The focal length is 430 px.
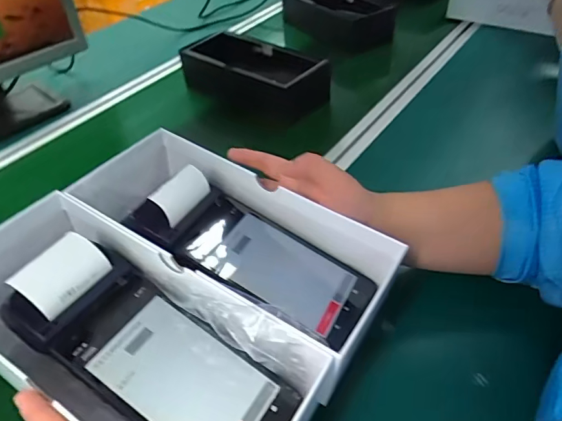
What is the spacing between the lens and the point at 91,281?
317 mm

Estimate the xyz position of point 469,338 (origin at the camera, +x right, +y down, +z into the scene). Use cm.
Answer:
(17.6, 12.0, 40.3)

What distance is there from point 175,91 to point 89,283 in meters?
0.59

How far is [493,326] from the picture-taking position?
0.41 m

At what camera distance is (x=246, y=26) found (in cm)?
112.7

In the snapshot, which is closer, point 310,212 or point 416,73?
point 310,212

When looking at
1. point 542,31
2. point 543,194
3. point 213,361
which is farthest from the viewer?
point 542,31

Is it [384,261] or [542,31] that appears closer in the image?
[384,261]

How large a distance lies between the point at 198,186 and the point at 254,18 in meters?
0.85

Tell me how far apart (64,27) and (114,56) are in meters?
0.30

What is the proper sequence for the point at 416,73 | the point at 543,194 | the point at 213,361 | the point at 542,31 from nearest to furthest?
the point at 213,361
the point at 543,194
the point at 416,73
the point at 542,31

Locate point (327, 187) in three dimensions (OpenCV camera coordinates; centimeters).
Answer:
(3.9, -1.9, 36.1)

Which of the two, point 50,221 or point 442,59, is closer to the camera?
point 50,221

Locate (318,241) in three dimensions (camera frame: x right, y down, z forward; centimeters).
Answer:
(3.4, 2.9, 39.5)

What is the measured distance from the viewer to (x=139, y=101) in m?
0.80

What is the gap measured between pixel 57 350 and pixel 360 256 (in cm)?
24.3

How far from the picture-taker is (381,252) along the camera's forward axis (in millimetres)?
363

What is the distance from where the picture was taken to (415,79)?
0.78 meters

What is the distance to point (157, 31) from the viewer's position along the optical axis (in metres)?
1.01

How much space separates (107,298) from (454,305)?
0.31m

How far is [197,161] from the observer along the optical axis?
1.373 ft

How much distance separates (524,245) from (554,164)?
9.0 cm

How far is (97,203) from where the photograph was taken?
0.39 m
